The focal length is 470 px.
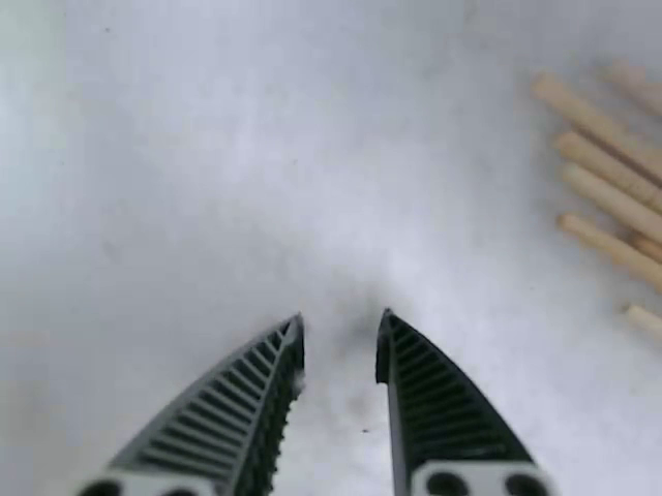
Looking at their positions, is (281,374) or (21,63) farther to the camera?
(21,63)

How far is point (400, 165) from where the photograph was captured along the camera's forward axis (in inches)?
5.36

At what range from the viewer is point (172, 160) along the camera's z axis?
14.7 centimetres

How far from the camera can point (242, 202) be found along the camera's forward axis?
0.14m

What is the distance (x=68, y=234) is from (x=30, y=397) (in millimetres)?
61

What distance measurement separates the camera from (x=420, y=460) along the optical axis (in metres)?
0.08

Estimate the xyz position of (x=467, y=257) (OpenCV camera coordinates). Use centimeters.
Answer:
(4.0, 0.2, 13.6)

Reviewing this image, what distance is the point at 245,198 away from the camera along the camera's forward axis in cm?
14.5

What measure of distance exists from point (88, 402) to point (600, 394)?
0.535 ft

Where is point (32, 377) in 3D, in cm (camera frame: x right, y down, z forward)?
(-10.4, 4.5, 16.4)

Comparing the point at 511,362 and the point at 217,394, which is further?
the point at 511,362

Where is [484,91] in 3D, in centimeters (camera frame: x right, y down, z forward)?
(4.3, -4.4, 13.0)

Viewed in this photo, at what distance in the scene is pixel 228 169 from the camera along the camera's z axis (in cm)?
14.5

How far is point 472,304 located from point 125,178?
115 millimetres

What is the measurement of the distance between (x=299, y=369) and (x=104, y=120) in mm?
100

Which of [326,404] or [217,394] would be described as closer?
[217,394]

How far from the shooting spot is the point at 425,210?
5.37 inches

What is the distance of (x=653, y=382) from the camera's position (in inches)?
5.13

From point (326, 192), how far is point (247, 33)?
5.2cm

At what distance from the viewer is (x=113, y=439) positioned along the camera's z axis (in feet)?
0.53

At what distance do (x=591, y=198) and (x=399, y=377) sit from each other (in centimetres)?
7.2
